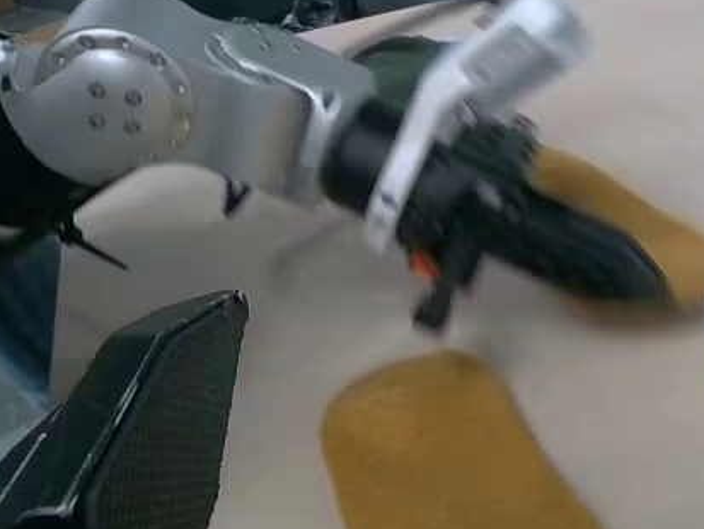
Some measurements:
> Work out how far point (x=577, y=234) is from the camera's viewpoint.
10.0 inches.
> I need to know: is point (x=428, y=483) over 6.5 inches from the camera? Yes or no?
Yes.
> Is point (x=161, y=16) nearer than 4.3 inches to the camera or not? Yes or no?
No.
> How far from the camera would you say point (x=304, y=86) is?
10.1 inches.
> Tell me the distance between point (x=304, y=86) and point (x=161, y=16).
2.3 inches.
> Estimate the real-world distance between point (x=331, y=91) and point (x=440, y=173).
2.1 inches.
> Work out how far point (x=440, y=173) is from the camera's viewpoint.
9.6 inches.
